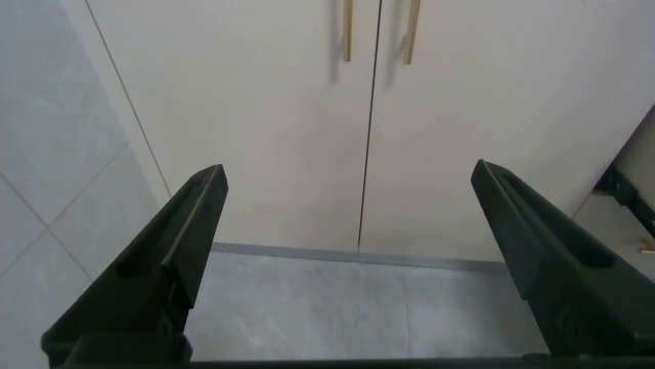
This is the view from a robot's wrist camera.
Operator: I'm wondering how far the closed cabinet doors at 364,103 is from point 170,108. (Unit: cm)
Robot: Around 32.4 centimeters, point to point.
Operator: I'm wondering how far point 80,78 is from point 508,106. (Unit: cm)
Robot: Around 64.5 centimeters, point to point.
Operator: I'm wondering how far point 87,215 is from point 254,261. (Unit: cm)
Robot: Around 47.9 centimeters, point to point.
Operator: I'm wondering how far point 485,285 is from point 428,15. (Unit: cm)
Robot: Around 70.3 centimeters, point to point.
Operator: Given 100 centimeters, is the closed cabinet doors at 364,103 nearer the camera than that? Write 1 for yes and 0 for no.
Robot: 1
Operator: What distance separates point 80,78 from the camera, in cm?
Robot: 48.9 centimeters or so.
